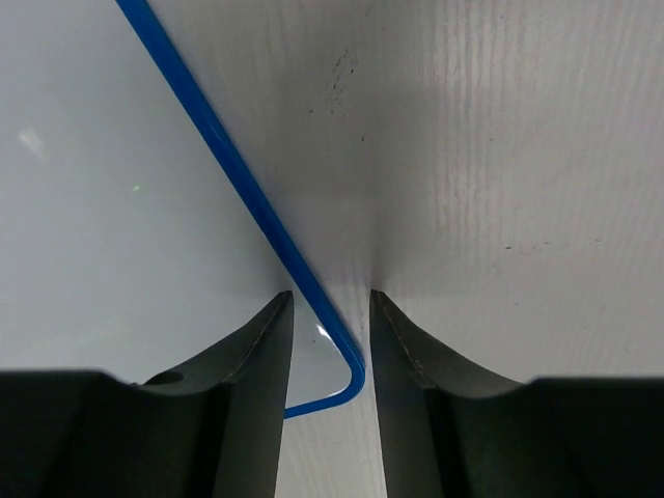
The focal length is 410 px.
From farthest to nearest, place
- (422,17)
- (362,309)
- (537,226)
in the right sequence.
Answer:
(362,309), (537,226), (422,17)

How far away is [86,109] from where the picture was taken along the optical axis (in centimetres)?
12.8

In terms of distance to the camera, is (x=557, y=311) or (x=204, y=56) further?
(x=557, y=311)

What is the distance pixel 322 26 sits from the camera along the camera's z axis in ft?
0.36

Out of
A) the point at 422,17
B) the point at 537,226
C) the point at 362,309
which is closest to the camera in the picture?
the point at 422,17

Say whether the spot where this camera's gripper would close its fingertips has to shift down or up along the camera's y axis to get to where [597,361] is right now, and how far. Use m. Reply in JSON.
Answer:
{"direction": "down", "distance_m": 0.026}

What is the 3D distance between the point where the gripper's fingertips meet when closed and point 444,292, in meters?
0.04

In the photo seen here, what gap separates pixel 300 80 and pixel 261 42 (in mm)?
15

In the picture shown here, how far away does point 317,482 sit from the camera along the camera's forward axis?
22.3 centimetres

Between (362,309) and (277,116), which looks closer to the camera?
(277,116)

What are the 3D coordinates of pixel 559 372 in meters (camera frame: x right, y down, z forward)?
(0.095, 0.049, 0.168)

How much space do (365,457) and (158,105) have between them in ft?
0.61

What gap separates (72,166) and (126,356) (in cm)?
8.9

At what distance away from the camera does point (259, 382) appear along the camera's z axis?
0.274 ft

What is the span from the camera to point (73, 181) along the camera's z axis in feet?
0.46

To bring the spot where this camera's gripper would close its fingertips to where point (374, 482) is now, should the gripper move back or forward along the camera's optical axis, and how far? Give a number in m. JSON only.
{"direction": "forward", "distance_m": 0.069}

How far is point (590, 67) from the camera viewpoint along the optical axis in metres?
0.11

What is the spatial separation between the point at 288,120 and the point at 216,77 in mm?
25

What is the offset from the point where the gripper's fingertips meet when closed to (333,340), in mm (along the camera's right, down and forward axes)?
(2, 18, 18)

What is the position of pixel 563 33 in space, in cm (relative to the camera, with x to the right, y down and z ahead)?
(6.2, -5.9, 10.7)

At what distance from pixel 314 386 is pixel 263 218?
0.09m

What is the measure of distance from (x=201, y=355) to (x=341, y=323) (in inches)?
3.23

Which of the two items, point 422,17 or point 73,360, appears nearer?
point 422,17

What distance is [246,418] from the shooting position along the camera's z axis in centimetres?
7.2

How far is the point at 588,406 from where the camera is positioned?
3.2 cm

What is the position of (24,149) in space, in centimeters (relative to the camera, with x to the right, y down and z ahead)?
(-10.5, -3.6, 13.7)

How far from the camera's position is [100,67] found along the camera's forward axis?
0.12 m
